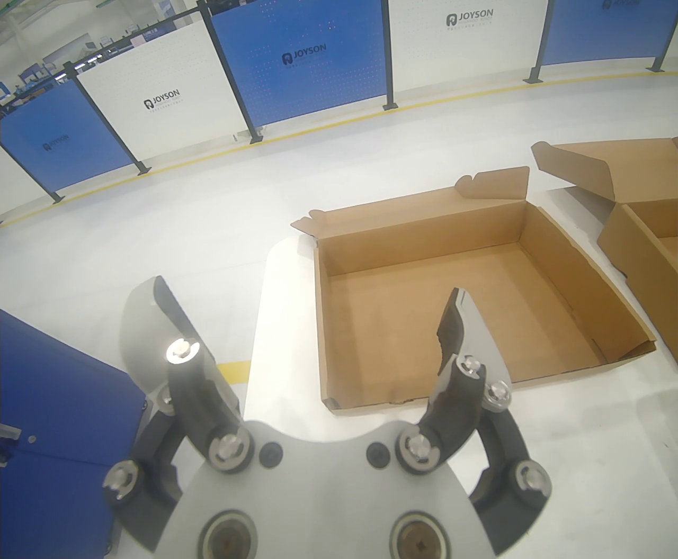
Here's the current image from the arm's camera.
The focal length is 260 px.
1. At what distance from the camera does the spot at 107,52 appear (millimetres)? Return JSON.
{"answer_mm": 2229}
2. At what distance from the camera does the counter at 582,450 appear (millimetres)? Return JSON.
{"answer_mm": 219}
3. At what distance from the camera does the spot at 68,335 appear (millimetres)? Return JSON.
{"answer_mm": 1535}
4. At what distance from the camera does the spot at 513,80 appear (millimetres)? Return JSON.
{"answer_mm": 2530}
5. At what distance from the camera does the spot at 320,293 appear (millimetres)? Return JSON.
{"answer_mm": 320}
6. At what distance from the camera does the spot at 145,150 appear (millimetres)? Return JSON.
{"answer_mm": 3032}
